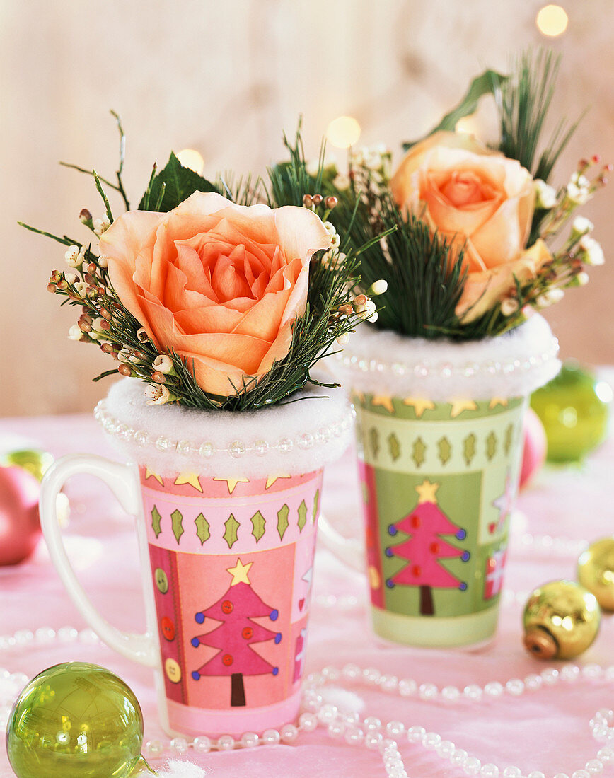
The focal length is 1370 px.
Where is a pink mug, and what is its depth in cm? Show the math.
Position in the image: (216, 550)
Endpoints: (209, 413), (222, 733)
Span in pixels = sqrt((222 - 209)^2 + (733 - 413)^2) = 320 px
Physical span ≈ 14.0 cm
Distance from the camera = focal length * physical span / span in pixels = 1370 * 14.0 / 320 = 59.9 cm
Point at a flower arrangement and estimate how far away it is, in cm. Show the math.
Position in the image: (212, 285)
Endpoints: (51, 281), (380, 288)
Span in pixels = sqrt((380 - 51)^2 + (288 - 281)^2) = 329 px
Physical span ≈ 13.8 cm
Distance from the camera = focal length * physical span / span in pixels = 1370 * 13.8 / 329 = 57.5 cm
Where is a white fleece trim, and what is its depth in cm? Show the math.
Position in the image: (228, 434)
Endpoints: (104, 429), (349, 436)
Span in pixels = sqrt((349 - 104)^2 + (436 - 429)^2) = 245 px
Physical span ≈ 10.4 cm
Distance from the camera = focal length * physical span / span in pixels = 1370 * 10.4 / 245 = 58.2 cm
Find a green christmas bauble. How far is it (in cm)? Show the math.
Position in the image: (573, 412)
Endpoints: (567, 461), (576, 363)
Span in pixels = sqrt((576 - 567)^2 + (461 - 363)^2) = 98 px
Physical span ≈ 6.6 cm
Distance from the camera = focal length * physical span / span in pixels = 1370 * 6.6 / 98 = 92.3 cm
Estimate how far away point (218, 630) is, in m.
0.60
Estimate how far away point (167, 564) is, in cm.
59.9
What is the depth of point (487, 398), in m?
0.66
